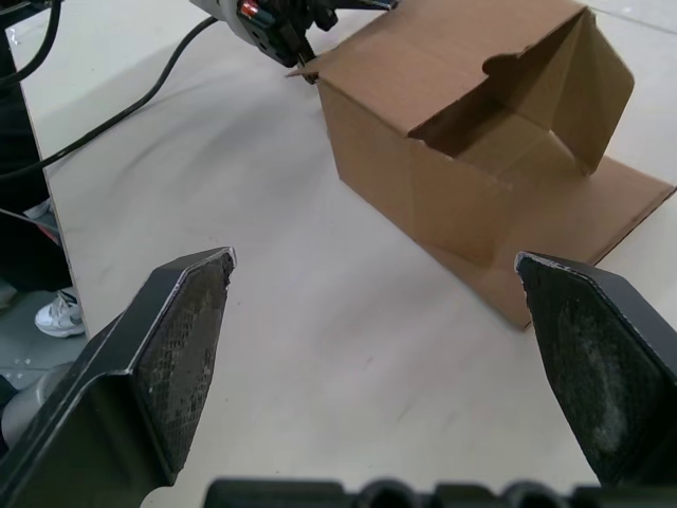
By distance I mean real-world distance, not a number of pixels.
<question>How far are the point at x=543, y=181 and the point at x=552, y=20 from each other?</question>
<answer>7.7cm</answer>
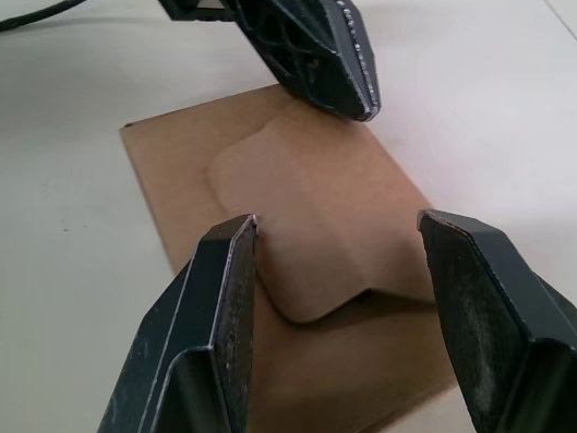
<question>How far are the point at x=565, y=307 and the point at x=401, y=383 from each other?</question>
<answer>3.7cm</answer>
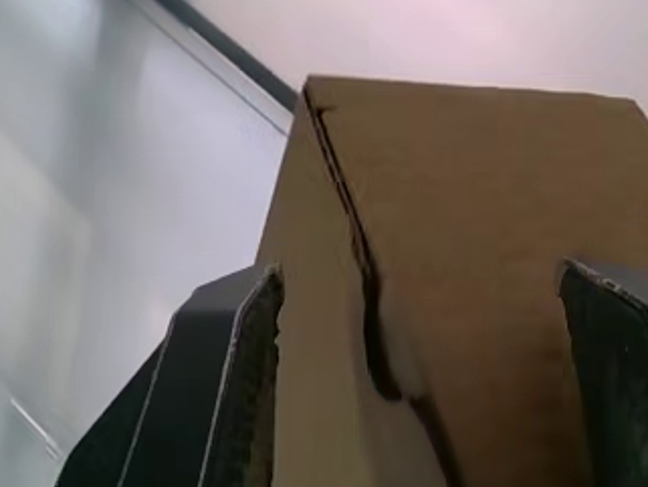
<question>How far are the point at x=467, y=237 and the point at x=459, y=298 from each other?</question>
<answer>1.0cm</answer>
